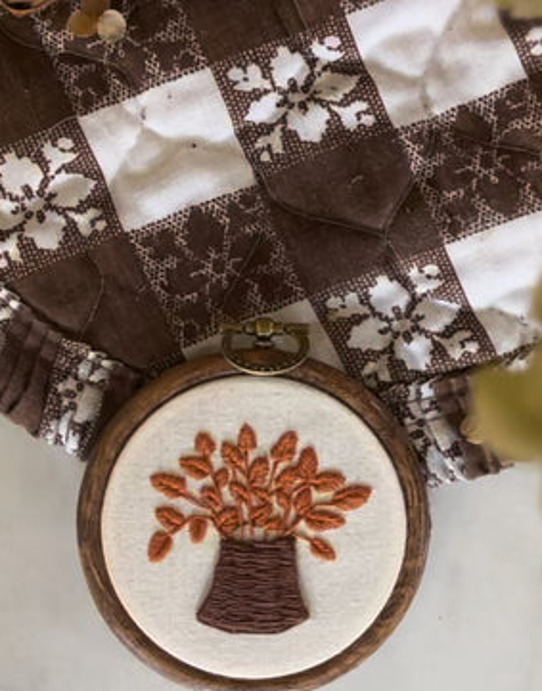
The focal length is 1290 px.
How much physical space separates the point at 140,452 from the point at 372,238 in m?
0.11

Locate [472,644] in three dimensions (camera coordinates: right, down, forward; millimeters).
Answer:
(79, 117, 502)

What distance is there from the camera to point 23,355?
46cm

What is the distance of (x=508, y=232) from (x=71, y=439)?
172 mm

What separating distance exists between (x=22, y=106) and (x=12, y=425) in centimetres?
12

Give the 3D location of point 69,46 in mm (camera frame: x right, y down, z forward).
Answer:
(-70, -104, 454)

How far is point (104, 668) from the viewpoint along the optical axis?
1.65 ft

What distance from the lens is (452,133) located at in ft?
1.48

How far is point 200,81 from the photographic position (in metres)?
0.45

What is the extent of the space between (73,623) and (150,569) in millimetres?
61

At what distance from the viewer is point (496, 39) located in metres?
0.44

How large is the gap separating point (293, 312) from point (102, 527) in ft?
0.34

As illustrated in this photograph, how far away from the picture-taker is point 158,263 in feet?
1.51

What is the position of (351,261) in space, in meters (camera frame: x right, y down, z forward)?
(0.03, -0.03, 0.46)

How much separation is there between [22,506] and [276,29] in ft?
0.67

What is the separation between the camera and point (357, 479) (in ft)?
1.49

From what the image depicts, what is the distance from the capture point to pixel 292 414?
0.45m

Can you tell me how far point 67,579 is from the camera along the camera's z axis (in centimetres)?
50
